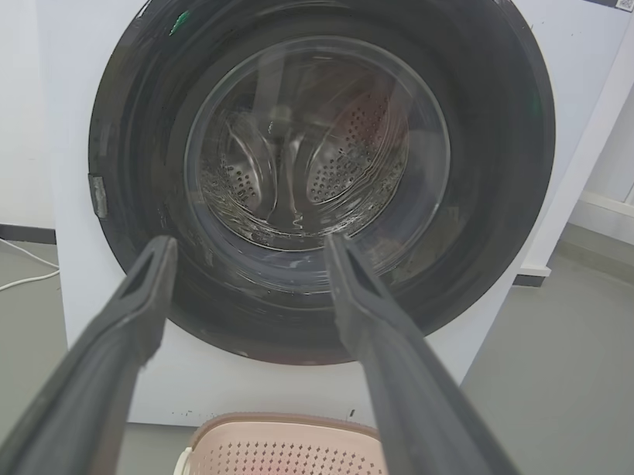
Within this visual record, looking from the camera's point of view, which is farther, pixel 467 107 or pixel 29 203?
pixel 29 203

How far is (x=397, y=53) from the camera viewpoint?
39.2 cm

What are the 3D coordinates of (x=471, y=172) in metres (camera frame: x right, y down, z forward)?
(0.169, -0.074, 0.449)

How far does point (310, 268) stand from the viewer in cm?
54.2

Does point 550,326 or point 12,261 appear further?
point 550,326

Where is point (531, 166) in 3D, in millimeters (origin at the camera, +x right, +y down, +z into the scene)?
(223, -75, 431)

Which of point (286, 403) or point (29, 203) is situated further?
point (29, 203)

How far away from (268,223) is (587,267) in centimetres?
157.3

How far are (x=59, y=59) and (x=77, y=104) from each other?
46mm

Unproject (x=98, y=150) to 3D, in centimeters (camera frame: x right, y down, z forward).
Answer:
(-22.8, -9.2, 36.9)

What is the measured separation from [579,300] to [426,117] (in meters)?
1.212

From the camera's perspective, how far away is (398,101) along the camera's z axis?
18.02 inches

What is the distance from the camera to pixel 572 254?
1714mm

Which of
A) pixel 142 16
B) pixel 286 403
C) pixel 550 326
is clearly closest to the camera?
pixel 142 16

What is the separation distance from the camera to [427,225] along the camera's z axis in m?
0.496

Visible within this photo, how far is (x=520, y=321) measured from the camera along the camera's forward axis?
1.200m

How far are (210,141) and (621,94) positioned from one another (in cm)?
127.6

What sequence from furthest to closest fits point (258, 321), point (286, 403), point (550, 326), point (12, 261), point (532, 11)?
point (550, 326), point (12, 261), point (286, 403), point (258, 321), point (532, 11)

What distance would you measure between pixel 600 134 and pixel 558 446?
0.910m

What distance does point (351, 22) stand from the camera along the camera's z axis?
0.367 m

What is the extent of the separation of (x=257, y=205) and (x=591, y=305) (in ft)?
4.277

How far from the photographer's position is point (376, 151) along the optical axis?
1.660 ft

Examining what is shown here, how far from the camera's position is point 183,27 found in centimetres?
33.5
